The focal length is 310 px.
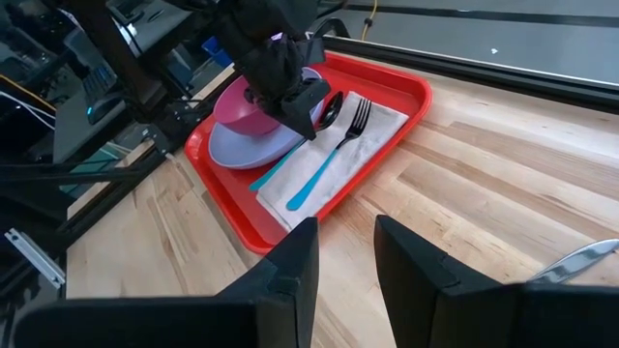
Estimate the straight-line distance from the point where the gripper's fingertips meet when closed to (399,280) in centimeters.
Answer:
3.3

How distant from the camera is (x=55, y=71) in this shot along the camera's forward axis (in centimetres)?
300.1

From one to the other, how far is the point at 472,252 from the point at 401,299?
278 millimetres

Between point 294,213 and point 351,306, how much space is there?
14.7cm

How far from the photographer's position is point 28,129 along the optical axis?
3034mm

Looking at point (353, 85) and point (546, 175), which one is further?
point (353, 85)

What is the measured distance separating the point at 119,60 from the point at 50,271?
1.442 feet

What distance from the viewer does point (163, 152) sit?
2.323 feet

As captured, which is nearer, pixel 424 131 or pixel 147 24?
pixel 424 131

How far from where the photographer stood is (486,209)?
0.34 metres

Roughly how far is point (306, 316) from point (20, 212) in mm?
844

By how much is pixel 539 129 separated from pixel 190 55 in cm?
348.7

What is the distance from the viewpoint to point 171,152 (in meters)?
0.72

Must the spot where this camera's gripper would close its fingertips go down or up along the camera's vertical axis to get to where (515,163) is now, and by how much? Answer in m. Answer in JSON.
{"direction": "up", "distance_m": 0.030}

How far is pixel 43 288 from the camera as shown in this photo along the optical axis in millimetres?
640

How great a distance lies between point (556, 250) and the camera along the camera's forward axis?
285 mm

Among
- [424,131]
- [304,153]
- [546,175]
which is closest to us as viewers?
[546,175]

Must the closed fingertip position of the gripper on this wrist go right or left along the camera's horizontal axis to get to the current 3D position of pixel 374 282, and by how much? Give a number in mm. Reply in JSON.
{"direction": "right", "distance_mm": 53}

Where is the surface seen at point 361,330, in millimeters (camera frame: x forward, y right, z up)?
(321, 46, -160)

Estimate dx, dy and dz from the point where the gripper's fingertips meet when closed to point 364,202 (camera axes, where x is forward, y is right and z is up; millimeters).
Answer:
(301, 52, -18)

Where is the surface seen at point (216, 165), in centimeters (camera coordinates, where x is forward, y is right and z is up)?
(60.9, -19.4, 1.7)

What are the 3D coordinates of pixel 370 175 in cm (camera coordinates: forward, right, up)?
(43.1, 7.5, -0.2)

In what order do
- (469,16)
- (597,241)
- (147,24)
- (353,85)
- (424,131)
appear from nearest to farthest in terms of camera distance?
(597,241) < (424,131) < (353,85) < (147,24) < (469,16)

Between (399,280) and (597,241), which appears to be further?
(597,241)

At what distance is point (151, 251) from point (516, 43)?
1920mm

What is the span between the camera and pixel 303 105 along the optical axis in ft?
1.23

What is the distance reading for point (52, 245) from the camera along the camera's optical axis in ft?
2.21
